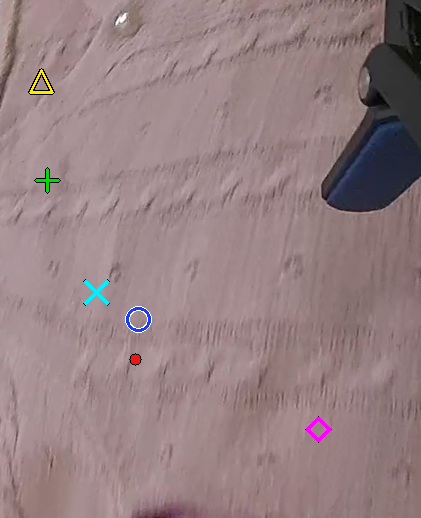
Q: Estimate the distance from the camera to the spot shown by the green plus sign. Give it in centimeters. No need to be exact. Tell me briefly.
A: I'd estimate 32 cm.
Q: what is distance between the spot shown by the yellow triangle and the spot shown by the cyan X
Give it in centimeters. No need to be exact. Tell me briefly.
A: Somewhere around 16 cm.
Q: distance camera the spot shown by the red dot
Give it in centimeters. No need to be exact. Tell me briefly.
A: The depth is 25 cm.
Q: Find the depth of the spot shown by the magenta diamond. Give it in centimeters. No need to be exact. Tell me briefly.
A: Roughly 19 cm from the viewpoint.
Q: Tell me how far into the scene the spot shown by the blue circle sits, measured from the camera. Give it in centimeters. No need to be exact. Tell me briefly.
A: That's 26 cm.
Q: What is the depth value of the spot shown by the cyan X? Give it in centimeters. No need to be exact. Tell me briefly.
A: Its depth is about 28 cm.
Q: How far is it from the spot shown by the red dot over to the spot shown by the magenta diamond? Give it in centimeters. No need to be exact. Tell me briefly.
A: Just about 9 cm.
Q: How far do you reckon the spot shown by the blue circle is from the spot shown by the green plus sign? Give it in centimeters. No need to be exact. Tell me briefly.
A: Close to 11 cm.
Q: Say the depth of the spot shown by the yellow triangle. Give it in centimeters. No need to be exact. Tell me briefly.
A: It's about 35 cm away.
